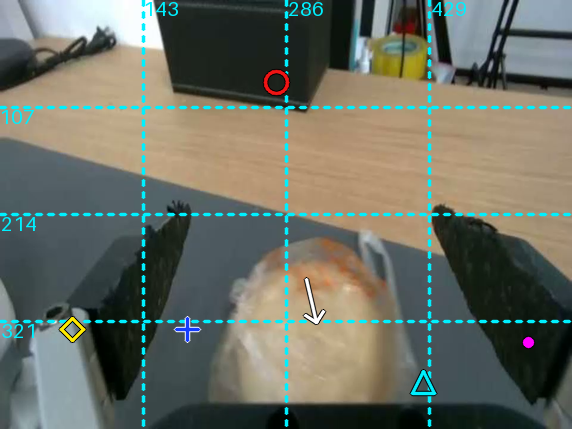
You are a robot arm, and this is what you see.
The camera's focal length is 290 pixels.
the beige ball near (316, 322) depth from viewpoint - 4 in
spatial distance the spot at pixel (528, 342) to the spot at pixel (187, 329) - 7 in
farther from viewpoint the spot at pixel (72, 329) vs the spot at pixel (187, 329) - the spot at pixel (187, 329)
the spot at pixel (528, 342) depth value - 3 in
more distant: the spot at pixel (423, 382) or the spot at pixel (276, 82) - the spot at pixel (276, 82)
